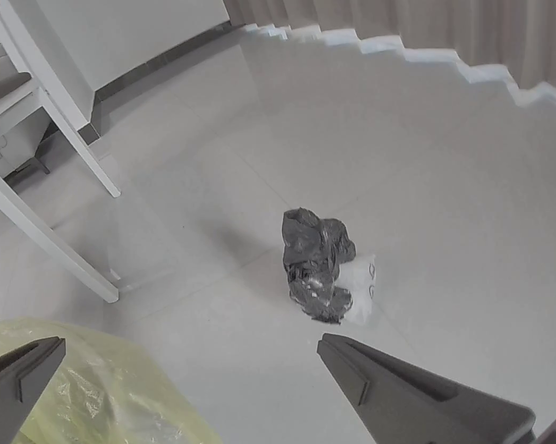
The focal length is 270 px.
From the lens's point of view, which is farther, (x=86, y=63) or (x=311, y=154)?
(x=86, y=63)

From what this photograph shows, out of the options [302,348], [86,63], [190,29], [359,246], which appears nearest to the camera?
[302,348]

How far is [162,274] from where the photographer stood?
0.507 meters

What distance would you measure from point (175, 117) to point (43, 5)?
4.494 feet

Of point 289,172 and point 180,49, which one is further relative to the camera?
point 180,49

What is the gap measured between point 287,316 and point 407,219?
0.850 ft

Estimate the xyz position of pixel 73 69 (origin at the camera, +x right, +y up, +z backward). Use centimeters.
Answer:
(-115.9, 93.2, -118.6)

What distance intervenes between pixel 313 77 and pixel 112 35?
1.454 meters

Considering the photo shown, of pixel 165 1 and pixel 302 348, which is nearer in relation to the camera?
pixel 302 348

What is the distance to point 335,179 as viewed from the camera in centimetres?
57.6

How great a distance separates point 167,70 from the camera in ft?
5.097

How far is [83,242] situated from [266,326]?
550 mm

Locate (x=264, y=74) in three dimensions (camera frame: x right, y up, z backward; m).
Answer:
(-0.026, 0.592, -1.046)

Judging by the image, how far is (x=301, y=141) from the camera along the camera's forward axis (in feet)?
2.255

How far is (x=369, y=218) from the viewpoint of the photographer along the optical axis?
1.640ft

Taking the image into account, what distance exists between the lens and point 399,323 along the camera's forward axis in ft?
1.240

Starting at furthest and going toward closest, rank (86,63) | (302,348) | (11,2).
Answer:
(86,63)
(11,2)
(302,348)

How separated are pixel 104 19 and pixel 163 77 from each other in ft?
2.006

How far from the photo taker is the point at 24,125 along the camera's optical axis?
0.873m

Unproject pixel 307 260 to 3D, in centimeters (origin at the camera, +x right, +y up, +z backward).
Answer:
(3.4, -4.3, -32.3)

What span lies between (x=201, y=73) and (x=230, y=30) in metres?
0.817

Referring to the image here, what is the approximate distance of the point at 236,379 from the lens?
0.366 metres

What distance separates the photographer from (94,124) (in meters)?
1.262
